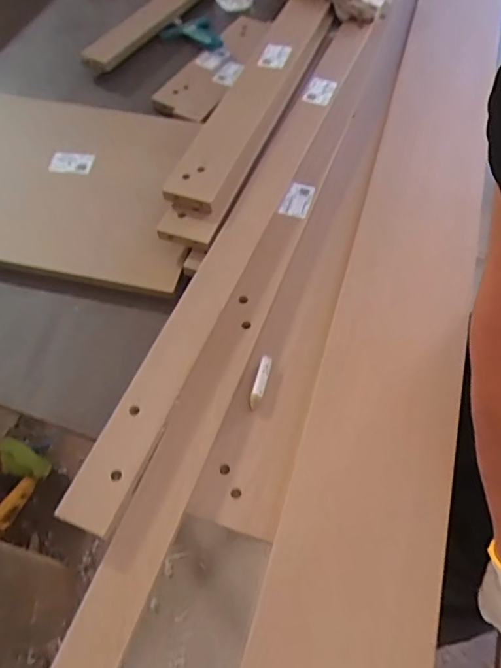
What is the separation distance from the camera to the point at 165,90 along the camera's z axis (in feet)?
2.65

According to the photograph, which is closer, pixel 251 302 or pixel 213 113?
pixel 251 302

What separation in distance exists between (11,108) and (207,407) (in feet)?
1.86

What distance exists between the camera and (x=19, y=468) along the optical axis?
3.547 ft

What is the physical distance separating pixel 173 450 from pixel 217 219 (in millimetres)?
290

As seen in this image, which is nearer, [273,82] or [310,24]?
[273,82]

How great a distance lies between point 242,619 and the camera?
1.07m

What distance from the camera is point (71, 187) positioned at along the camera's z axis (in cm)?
73.5

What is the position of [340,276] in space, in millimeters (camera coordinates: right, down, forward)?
(114, -72, 644)

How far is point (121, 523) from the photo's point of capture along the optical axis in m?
0.47

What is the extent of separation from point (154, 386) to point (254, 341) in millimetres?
124

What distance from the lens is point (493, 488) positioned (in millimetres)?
425

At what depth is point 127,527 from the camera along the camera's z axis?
0.47 meters

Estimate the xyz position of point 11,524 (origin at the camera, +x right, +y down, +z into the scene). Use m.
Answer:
(-0.505, 0.403, 1.079)

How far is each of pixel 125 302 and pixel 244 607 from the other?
769 mm

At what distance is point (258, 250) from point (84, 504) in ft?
1.13

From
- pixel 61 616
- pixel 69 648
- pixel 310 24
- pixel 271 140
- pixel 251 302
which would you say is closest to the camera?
pixel 69 648

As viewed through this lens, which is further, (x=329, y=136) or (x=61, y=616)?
(x=61, y=616)

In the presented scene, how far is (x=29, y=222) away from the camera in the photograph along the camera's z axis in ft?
2.31

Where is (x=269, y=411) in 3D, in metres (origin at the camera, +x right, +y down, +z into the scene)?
(0.020, 0.083, 0.547)

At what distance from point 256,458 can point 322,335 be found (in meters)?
0.17

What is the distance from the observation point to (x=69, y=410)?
57.1cm

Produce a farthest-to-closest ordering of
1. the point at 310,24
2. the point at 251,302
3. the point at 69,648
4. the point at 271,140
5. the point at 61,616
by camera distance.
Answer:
1. the point at 61,616
2. the point at 310,24
3. the point at 271,140
4. the point at 251,302
5. the point at 69,648
